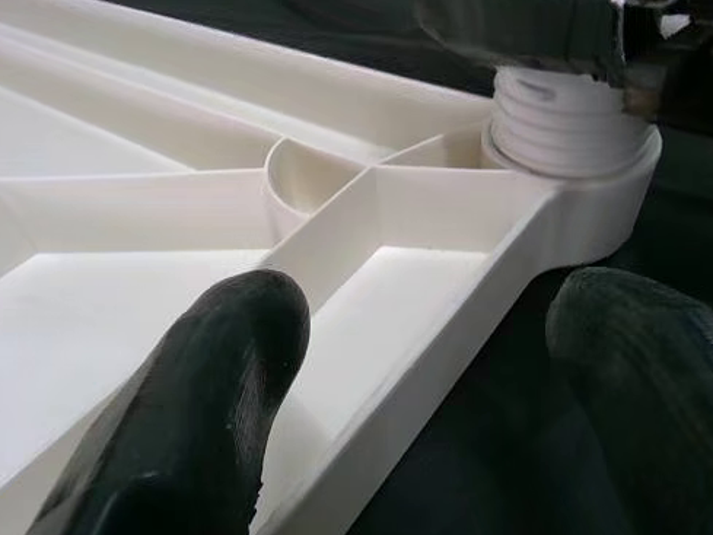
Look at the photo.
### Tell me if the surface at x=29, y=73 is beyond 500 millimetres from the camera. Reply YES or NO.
NO.

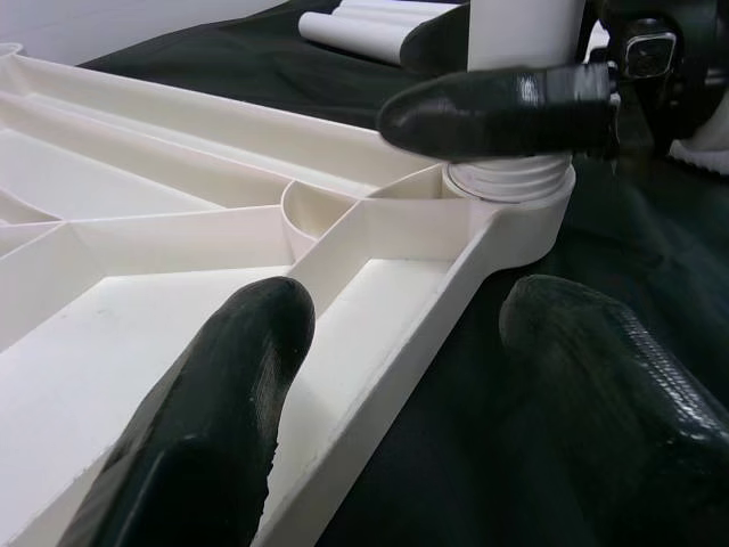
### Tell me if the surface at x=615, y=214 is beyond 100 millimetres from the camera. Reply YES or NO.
YES.

